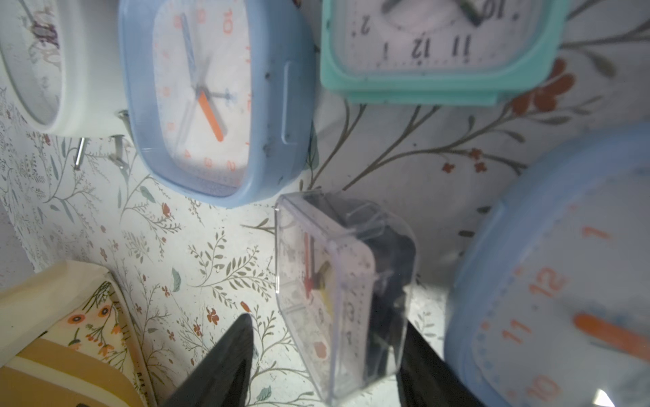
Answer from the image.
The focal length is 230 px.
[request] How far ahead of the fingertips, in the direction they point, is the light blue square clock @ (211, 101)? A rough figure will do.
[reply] 2 inches
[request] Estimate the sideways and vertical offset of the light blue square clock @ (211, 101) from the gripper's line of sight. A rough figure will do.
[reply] Left 2 inches, up 3 inches
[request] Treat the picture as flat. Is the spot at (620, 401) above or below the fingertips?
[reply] Below
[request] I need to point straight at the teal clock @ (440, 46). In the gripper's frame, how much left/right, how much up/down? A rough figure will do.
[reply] Right 1 inch, up 4 inches
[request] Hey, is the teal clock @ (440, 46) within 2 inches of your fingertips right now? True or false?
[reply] False
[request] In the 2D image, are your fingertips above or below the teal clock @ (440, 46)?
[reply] Below
